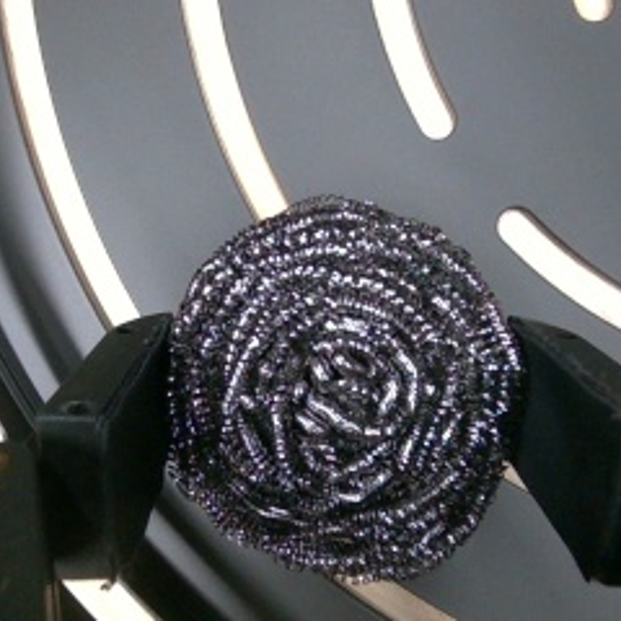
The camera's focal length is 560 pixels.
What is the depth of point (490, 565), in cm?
12.6
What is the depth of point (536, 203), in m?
0.122
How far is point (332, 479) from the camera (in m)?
0.077
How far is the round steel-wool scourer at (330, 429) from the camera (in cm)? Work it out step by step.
Physical size ~ 5.4 cm
Opposite edges: (301, 569), (379, 207)
Size in the image = sqrt((379 - 301)**2 + (569 - 207)**2) = 370 px
Distance = focal length * physical size / size in the image = 560 * 5.4 / 370 = 8.2 cm
